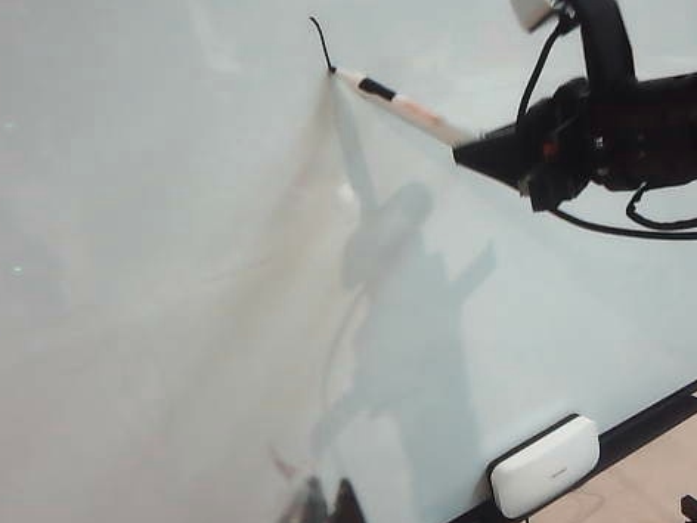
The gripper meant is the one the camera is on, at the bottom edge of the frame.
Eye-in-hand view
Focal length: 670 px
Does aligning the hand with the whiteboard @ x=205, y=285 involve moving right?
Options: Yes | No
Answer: No
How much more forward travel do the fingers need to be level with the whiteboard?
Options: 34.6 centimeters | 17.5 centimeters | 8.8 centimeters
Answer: 34.6 centimeters
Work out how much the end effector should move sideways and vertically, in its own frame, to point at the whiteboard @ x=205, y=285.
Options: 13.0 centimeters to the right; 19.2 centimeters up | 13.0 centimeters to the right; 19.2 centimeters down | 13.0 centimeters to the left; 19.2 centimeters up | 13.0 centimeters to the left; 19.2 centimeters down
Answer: 13.0 centimeters to the left; 19.2 centimeters down
